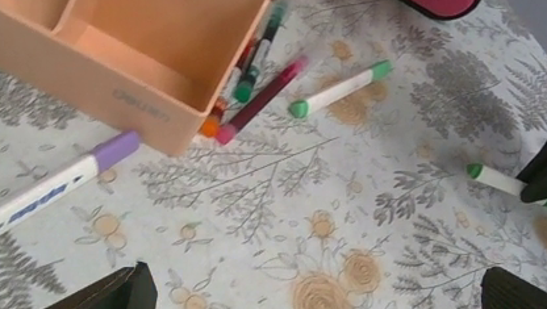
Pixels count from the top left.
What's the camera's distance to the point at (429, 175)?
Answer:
Approximately 436 mm.
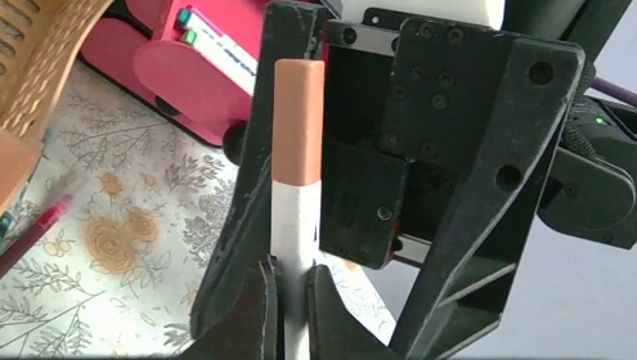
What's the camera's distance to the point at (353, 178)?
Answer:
Approximately 218 mm.
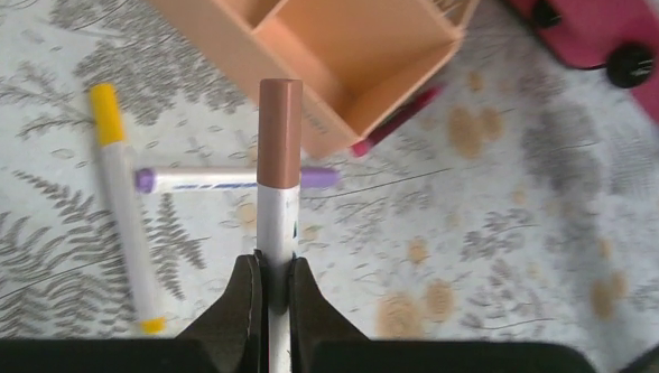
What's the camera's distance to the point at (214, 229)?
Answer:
Approximately 254 mm.
